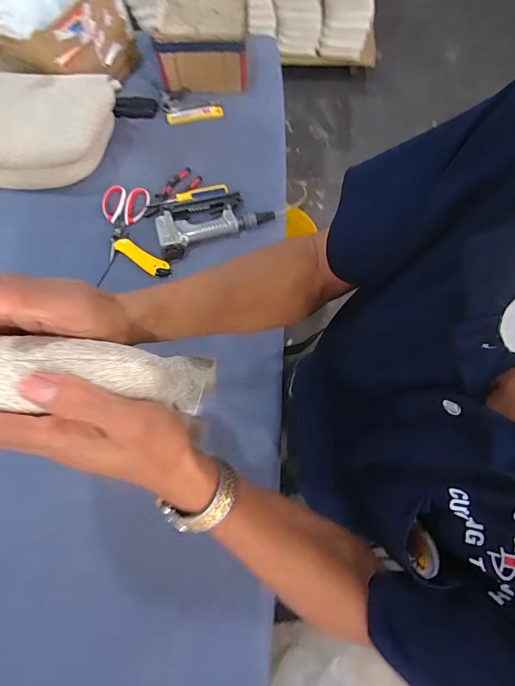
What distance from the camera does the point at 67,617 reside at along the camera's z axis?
0.633 meters

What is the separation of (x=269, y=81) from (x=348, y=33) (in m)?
1.211

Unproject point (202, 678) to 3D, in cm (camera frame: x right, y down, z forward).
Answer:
(-8.9, 54.5, 61.4)

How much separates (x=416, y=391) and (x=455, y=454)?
1.86 inches

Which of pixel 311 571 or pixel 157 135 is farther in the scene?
pixel 157 135

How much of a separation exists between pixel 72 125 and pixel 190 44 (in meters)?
0.322

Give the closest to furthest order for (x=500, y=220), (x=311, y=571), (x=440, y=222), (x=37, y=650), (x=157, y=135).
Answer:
(x=500, y=220)
(x=440, y=222)
(x=311, y=571)
(x=37, y=650)
(x=157, y=135)

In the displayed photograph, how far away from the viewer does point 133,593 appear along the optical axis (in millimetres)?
673

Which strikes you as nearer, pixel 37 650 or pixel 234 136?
pixel 37 650

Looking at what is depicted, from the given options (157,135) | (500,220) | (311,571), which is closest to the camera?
(500,220)

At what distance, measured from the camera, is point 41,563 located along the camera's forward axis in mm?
663

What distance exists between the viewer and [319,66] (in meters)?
1.905

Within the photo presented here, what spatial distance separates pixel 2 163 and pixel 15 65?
0.300m

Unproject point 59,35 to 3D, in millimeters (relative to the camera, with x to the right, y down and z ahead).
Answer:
(-413, -642, 792)

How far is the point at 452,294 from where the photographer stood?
234mm

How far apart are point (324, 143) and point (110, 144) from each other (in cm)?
135.2

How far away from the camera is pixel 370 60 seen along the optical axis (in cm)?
185.0

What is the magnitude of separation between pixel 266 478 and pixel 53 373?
20.00 inches

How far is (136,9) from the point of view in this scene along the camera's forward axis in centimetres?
174.5

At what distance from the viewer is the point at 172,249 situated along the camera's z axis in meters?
0.783

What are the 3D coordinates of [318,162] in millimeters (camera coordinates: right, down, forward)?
(314, -930, 1946)

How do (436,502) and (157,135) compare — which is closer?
(436,502)

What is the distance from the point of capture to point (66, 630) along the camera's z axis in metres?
0.620
